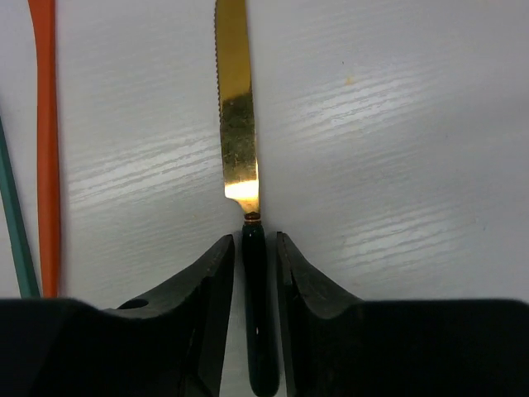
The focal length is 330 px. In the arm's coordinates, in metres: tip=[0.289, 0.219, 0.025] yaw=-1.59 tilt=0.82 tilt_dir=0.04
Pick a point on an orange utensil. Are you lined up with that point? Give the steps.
Orange utensil: pixel (52, 227)
Going straight down, the gripper lands at: (254, 243)
Error right in the image ~ -0.094 m
Error up in the image ~ 0.007 m
Image right, in the arm's axes = (cos(yaw), sin(yaw)) = (cos(-1.59), sin(-1.59)) = (-0.019, -1.000)
Image up, in the arm's axes = (-sin(yaw), cos(yaw)) = (1.000, -0.019)
Move = error right * image right + error up * image up = -0.094 * (-0.019, -1.000) + 0.007 * (1.000, -0.019) = (0.009, 0.094) m
Target = tip + move = (0.289, 0.219) + (0.009, 0.094) = (0.298, 0.313) m
Length of the move = sqrt(0.009**2 + 0.094**2) = 0.094 m
Lined up (within 0.02 m)? 0.094 >= 0.02, so no
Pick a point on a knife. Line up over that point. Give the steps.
Knife: pixel (234, 69)
Going straight down, the gripper lands at: (254, 243)
Error right in the image ~ -0.007 m
Error up in the image ~ 0.076 m
Image right, in the arm's axes = (cos(yaw), sin(yaw)) = (cos(-1.59), sin(-1.59)) = (-0.019, -1.000)
Image up, in the arm's axes = (-sin(yaw), cos(yaw)) = (1.000, -0.019)
Move = error right * image right + error up * image up = -0.007 * (-0.019, -1.000) + 0.076 * (1.000, -0.019) = (0.076, 0.006) m
Target = tip + move = (0.289, 0.219) + (0.076, 0.006) = (0.365, 0.225) m
Length of the move = sqrt(0.076**2 + 0.006**2) = 0.076 m
Lined up already (within 0.02 m)? 0.076 >= 0.02, so no
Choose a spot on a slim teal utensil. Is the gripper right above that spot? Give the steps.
Slim teal utensil: pixel (26, 277)
Going straight down, the gripper lands at: (254, 243)
Error right in the image ~ -0.110 m
Error up in the image ~ -0.017 m
Image right, in the arm's axes = (cos(yaw), sin(yaw)) = (cos(-1.59), sin(-1.59)) = (-0.019, -1.000)
Image up, in the arm's axes = (-sin(yaw), cos(yaw)) = (1.000, -0.019)
Move = error right * image right + error up * image up = -0.110 * (-0.019, -1.000) + (-0.017) * (1.000, -0.019) = (-0.015, 0.110) m
Target = tip + move = (0.289, 0.219) + (-0.015, 0.110) = (0.274, 0.329) m
Length of the move = sqrt((-0.015)**2 + 0.110**2) = 0.111 m
Lined up (within 0.02 m)? 0.111 >= 0.02, so no
